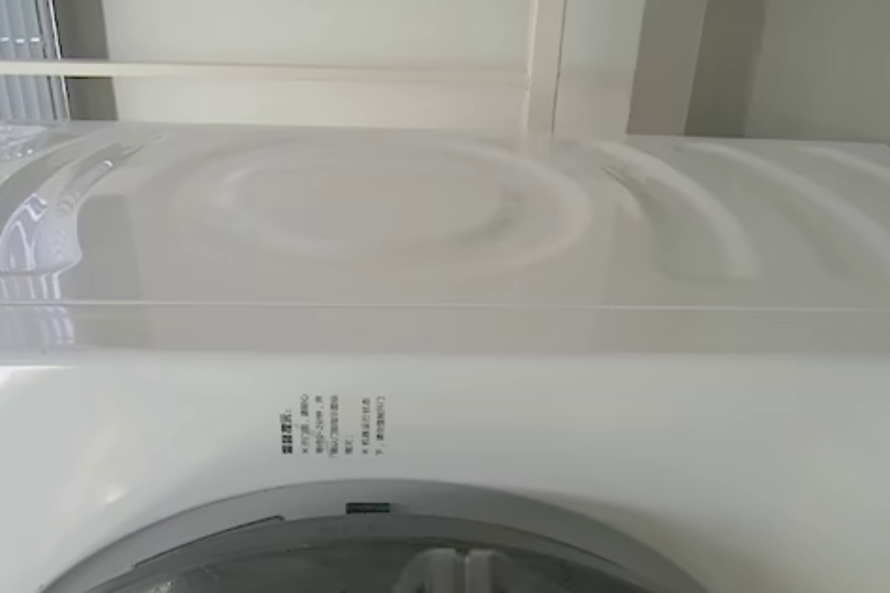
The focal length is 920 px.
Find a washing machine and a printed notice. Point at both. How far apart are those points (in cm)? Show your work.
Washing machine: pixel (30, 423), depth ≈ 38.3 cm
Printed notice: pixel (331, 426), depth ≈ 38.8 cm
Offset across the image ≈ 12.5 cm
Depth offset = 38.8 − 38.3 = 0.5 cm
Total distance = √(offset across the image² + depth offset²) = √(12.5² + 0.5²) = 12.5 cm
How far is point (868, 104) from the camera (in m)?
0.777
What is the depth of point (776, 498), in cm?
41.8
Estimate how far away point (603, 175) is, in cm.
62.1
